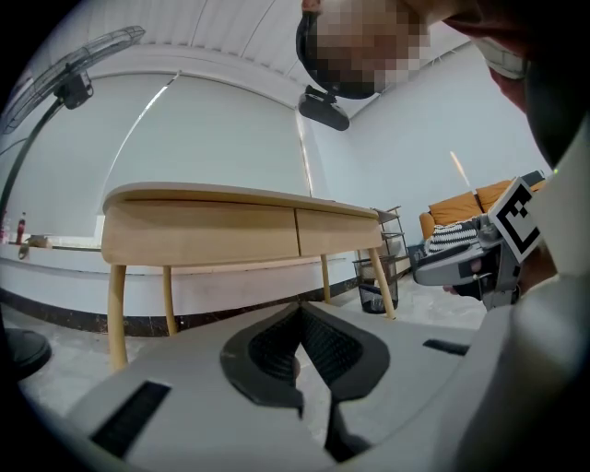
The scene depth at pixel [312, 169] is 146.1 centimeters.
The z-distance from the camera to pixel [198, 147] is 85.2 centimeters.
Of pixel [206, 303] and pixel [395, 253], the one in front from the camera's view is pixel [206, 303].
When pixel [193, 177] and pixel [365, 203] are compared by distance to the camera, the closer is pixel [193, 177].
